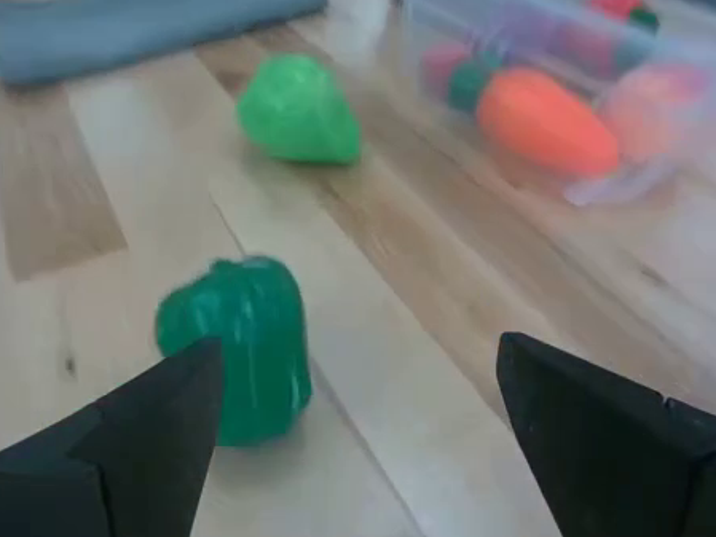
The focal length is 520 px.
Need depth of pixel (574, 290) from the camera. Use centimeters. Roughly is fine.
22cm
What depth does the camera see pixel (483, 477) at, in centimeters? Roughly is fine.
16cm
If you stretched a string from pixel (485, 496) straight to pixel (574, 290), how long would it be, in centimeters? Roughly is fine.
10cm
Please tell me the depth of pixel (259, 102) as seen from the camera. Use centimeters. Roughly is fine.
24cm
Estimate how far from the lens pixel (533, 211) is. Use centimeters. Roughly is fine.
25cm
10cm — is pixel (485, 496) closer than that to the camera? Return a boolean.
False
